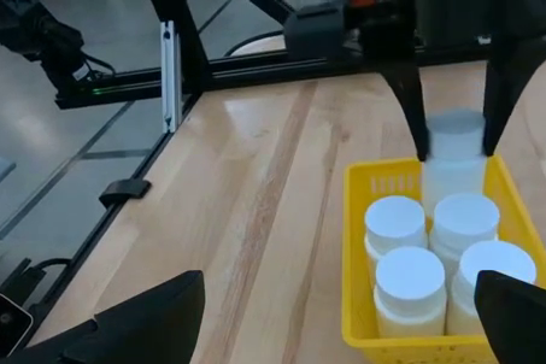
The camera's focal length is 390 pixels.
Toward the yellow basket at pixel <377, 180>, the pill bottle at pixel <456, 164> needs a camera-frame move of 38 mm left, 4 mm down and 56 mm forward.
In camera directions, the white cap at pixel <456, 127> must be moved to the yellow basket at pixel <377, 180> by 35 mm left, 26 mm down and 62 mm forward.
